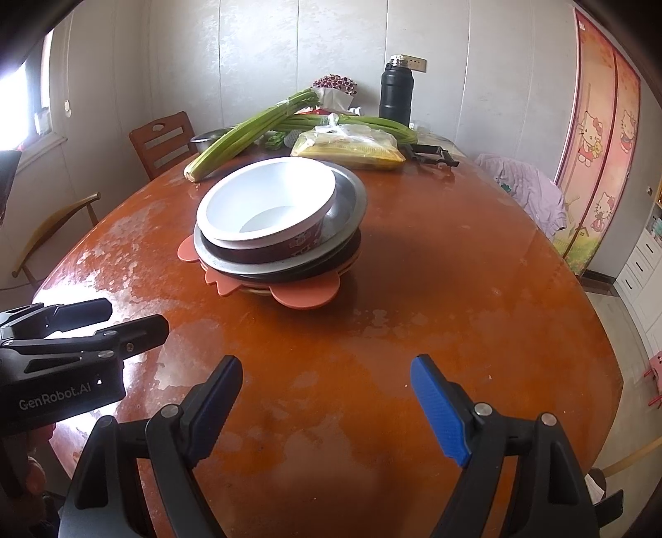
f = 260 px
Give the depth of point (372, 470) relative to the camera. 4.6 inches
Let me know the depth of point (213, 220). 7.0 inches
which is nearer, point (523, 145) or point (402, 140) Point (402, 140)
